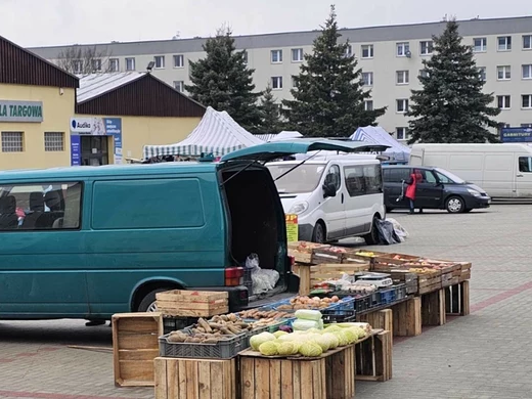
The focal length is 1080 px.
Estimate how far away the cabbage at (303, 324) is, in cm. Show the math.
Opposite edges: (291, 325), (318, 324)
Real size ≈ 21.1 cm
Apparent size = √((318 − 291)² + (325 − 324)²) = 27 px
Distance = focal length × real size ÷ apparent size = 1080 × 21.1 ÷ 27 = 844.0 cm
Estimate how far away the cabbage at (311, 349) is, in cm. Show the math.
Opposite edges: (298, 351), (323, 351)
Real size ≈ 18.0 cm
Apparent size = 323 − 298 = 25 px
Distance = focal length × real size ÷ apparent size = 1080 × 18.0 ÷ 25 = 777.6 cm
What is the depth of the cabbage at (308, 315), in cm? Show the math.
Opposite edges: (294, 313), (322, 315)
Real size ≈ 23.9 cm
Apparent size = √((322 − 294)² + (315 − 313)²) = 28 px
Distance = focal length × real size ÷ apparent size = 1080 × 23.9 ÷ 28 = 921.9 cm
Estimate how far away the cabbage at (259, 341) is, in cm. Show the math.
Opposite edges: (251, 347), (272, 333)
Real size ≈ 19.3 cm
Apparent size = √((272 − 251)² + (347 − 333)²) = 25 px
Distance = focal length × real size ÷ apparent size = 1080 × 19.3 ÷ 25 = 833.8 cm
